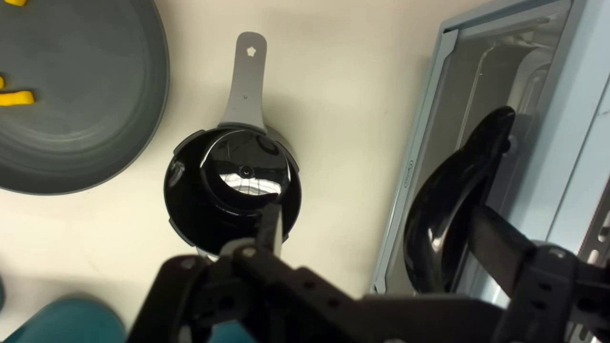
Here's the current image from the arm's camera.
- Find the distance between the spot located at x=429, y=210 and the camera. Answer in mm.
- 184 millimetres
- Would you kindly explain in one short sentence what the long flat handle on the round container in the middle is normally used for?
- It is used for holding and lifting the container.
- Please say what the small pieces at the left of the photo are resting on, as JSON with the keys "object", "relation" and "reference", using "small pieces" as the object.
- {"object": "small pieces", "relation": "on", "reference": "round grey dish"}
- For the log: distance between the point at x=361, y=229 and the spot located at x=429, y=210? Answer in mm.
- 212 millimetres
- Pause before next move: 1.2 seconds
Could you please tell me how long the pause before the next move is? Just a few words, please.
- 1.2 seconds
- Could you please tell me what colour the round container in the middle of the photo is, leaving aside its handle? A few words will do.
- Black
